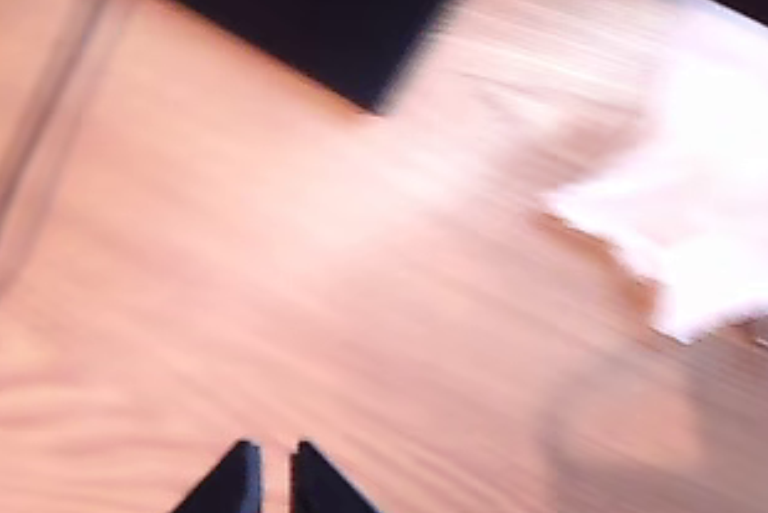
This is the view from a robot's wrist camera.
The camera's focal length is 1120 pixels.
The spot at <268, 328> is 0 millimetres above the tabletop.
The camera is 370 millimetres above the tabletop.
